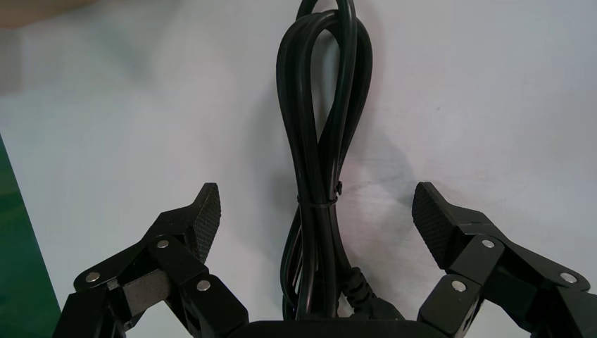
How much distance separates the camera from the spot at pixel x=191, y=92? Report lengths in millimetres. About 199 millimetres.
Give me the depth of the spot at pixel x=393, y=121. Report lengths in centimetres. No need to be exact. Somewhere near 16 centimetres.
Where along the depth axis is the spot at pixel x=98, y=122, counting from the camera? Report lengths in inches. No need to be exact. The camera is 9 inches from the spot at pixel x=98, y=122.
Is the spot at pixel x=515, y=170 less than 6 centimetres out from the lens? no
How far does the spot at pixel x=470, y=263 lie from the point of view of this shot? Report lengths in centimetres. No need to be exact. It's 9 centimetres away.
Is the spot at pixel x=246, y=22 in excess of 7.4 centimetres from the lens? yes
